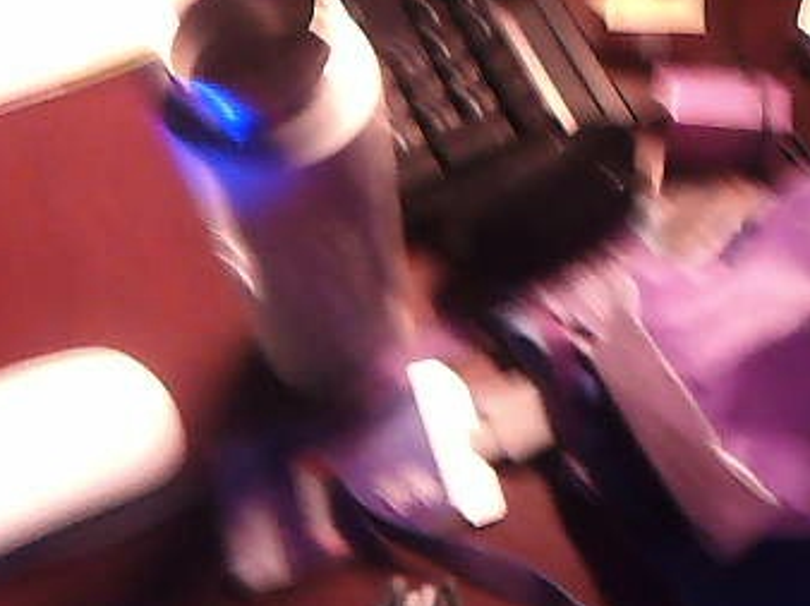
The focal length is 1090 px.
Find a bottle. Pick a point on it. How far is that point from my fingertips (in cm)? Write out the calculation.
Where the fingertips would meet: at (419, 600), depth ≈ 9.6 cm
Bottle: at (276, 108), depth ≈ 31.0 cm
Ahead = object depth - fingertip depth = 31.0 - 9.6 = 21.4 cm
Right of the fingertips ≈ -6.1 cm
Down from the fingertips ≈ -5.6 cm
Distance = √(ahead² + right² + down²) = √(21.4² + (-6.1)² + (-5.6)²) = 22.9 cm
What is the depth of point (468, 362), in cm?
47.2
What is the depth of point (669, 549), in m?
0.421
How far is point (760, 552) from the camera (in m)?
0.421
